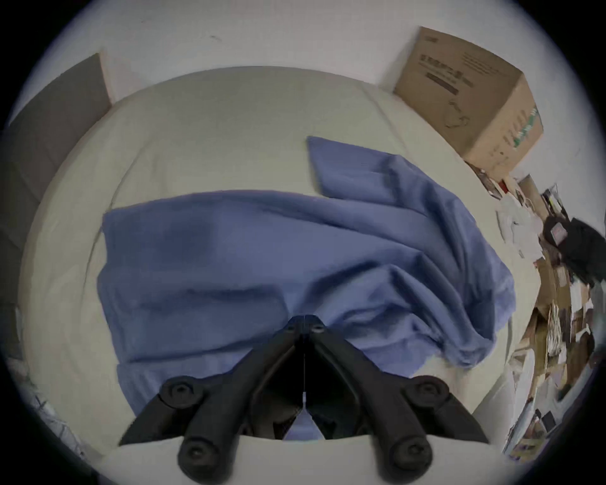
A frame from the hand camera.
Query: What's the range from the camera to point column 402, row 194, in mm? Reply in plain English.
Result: From the viewpoint of this photo, point column 402, row 194 is 220mm away.
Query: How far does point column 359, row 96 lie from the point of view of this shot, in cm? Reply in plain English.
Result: The distance between the lens and point column 359, row 96 is 42.7cm.
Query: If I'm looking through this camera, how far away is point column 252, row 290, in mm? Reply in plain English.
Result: The camera is separated from point column 252, row 290 by 147mm.
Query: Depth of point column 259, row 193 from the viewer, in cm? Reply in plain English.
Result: The depth of point column 259, row 193 is 17.3cm.
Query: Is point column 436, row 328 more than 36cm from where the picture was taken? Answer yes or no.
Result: no
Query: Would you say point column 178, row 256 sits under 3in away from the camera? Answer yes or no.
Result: no
